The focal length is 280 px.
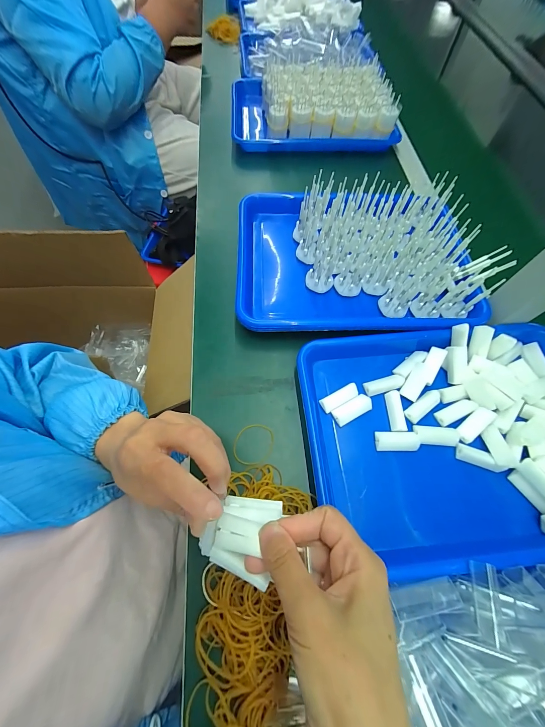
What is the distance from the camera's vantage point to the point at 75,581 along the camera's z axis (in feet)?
0.63

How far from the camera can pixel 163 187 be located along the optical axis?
867 millimetres

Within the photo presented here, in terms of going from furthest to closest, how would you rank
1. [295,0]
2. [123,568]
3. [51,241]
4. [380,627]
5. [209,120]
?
[295,0] → [209,120] → [51,241] → [123,568] → [380,627]

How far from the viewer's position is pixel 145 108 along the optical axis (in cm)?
78.6

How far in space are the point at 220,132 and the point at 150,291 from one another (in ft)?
1.23

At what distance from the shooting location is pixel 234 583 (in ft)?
0.85

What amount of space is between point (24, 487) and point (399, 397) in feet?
1.16

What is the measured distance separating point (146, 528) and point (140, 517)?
0.01 meters

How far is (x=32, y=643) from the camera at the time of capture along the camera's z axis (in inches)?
6.42

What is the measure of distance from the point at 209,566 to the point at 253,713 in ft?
0.33

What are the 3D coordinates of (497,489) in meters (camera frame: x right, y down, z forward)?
(0.244, 0.136, 0.303)

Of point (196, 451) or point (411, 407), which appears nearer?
point (196, 451)

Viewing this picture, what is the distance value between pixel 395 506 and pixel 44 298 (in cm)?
86.5

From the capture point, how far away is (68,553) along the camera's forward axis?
19.2 cm

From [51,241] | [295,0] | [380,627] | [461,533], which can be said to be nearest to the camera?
[380,627]

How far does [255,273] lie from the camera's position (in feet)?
1.33

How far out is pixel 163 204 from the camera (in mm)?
913

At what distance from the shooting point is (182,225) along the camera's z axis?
740 mm

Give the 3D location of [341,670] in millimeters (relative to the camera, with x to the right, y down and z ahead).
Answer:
(31, 137, 125)

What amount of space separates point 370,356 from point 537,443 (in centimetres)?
19.5

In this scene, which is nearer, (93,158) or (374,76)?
(374,76)

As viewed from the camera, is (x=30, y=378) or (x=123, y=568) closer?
(x=123, y=568)

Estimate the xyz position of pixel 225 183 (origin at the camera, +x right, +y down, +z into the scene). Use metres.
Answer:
(-0.095, -0.367, 0.572)
